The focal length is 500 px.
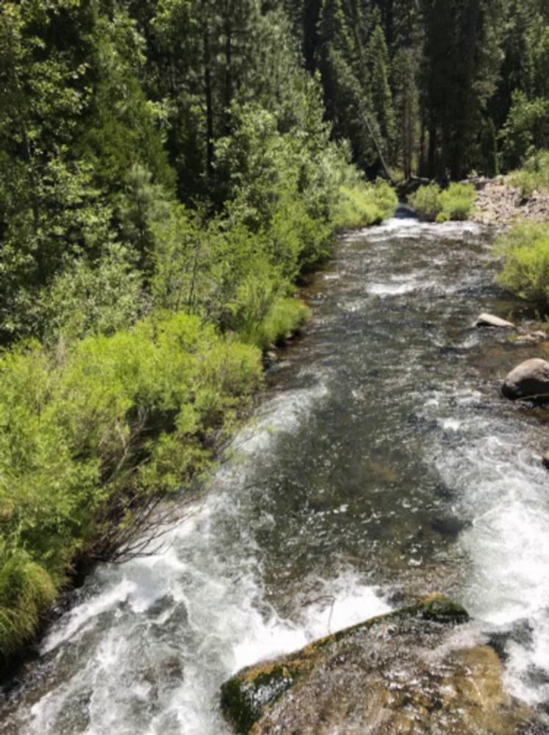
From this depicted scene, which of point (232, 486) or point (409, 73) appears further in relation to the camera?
point (409, 73)

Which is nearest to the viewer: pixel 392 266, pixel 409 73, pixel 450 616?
pixel 450 616

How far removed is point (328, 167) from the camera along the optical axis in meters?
27.9

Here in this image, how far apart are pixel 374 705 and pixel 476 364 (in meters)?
10.0

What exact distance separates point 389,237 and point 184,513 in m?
25.4

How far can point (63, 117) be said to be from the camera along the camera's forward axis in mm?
16078

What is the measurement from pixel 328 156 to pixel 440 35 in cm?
2043

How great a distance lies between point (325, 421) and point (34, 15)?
11.4 m

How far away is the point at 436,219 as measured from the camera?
34.5m

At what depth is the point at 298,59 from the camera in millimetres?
62312

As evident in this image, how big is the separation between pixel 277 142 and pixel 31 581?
76.3 ft

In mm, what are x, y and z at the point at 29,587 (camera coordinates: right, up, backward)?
(-2806, -2516, -5750)

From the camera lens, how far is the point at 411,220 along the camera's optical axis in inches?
1433

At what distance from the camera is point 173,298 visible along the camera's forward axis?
41.1 feet

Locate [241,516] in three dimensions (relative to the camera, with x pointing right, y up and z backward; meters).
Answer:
(-0.56, -2.51, -8.47)

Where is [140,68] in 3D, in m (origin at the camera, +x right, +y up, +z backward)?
(-7.06, 15.78, -26.56)

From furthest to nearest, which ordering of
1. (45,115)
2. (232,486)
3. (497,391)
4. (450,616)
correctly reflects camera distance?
(45,115) > (497,391) > (232,486) > (450,616)

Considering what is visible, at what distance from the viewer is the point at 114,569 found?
285 inches

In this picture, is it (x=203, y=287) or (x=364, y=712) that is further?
(x=203, y=287)

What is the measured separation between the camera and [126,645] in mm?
6156

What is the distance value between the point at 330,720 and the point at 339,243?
27.1 meters

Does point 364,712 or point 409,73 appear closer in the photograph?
point 364,712

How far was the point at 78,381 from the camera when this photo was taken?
757 centimetres
